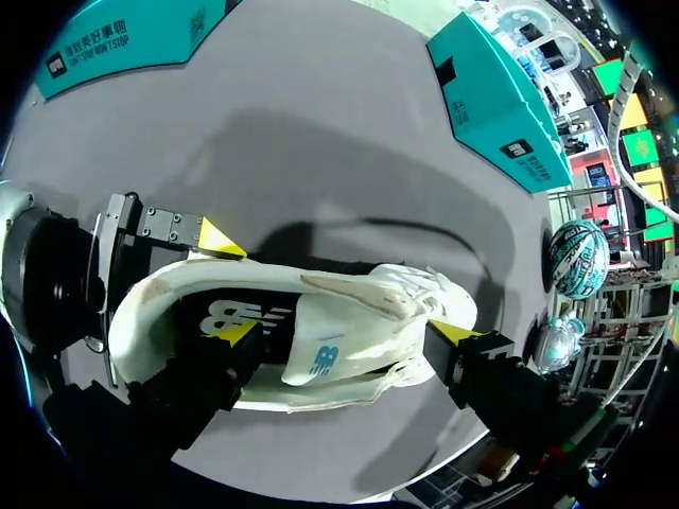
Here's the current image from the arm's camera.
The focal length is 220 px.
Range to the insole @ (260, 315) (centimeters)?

13.4

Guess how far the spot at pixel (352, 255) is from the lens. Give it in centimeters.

21.1

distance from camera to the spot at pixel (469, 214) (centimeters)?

29.4

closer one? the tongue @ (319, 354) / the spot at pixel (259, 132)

tongue @ (319, 354)

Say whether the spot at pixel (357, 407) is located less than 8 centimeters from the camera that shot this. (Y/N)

N

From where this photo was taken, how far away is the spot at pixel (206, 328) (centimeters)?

11.7

